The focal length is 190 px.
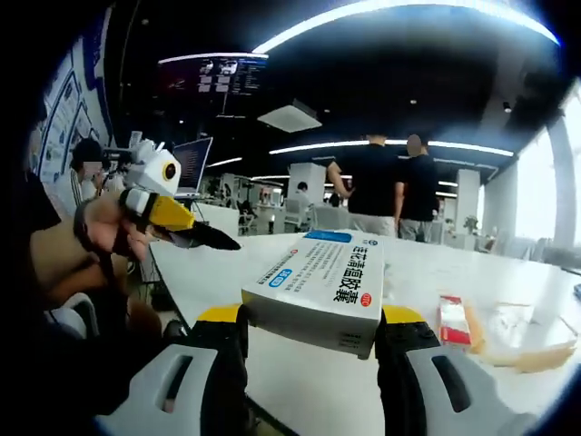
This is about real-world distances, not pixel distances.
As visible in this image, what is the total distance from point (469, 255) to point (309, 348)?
1.018 m

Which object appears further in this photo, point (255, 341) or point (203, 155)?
point (203, 155)

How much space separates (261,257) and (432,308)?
40.4 cm

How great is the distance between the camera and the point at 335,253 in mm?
149

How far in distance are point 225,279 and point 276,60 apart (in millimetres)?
2787

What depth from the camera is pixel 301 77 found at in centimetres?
227.2

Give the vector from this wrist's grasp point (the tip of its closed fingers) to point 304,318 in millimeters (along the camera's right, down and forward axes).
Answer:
(-14, -3, -34)

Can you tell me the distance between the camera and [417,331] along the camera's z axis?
0.233ft

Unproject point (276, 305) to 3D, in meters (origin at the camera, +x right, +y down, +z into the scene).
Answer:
(-0.019, 0.047, 0.098)

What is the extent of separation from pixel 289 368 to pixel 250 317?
0.275 feet

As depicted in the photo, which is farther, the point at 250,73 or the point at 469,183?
the point at 469,183

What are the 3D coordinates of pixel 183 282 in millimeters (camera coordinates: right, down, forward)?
(-210, 101, 258)

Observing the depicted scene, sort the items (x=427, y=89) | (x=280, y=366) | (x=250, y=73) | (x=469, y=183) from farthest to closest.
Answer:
(x=469, y=183)
(x=427, y=89)
(x=250, y=73)
(x=280, y=366)

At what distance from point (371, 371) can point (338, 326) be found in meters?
0.110

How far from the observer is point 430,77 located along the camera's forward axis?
171.1 centimetres

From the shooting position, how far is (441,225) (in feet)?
7.352

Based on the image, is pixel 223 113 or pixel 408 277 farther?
pixel 223 113

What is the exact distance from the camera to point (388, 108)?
108.19 inches

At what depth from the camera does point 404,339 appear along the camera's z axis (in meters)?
0.068

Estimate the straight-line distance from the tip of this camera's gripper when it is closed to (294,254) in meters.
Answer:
0.043

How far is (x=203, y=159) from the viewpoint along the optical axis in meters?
0.664

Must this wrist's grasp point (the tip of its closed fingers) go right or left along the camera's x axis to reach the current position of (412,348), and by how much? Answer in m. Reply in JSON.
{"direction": "right", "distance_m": 0.032}

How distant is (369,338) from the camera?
0.082m

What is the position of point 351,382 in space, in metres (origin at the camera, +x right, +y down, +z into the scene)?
(0.037, 0.142, 0.122)

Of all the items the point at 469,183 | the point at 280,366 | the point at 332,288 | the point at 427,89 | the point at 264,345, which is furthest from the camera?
the point at 469,183

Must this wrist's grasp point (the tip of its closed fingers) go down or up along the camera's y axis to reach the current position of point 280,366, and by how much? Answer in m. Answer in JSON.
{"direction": "down", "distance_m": 0.077}

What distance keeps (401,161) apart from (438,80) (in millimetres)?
1776
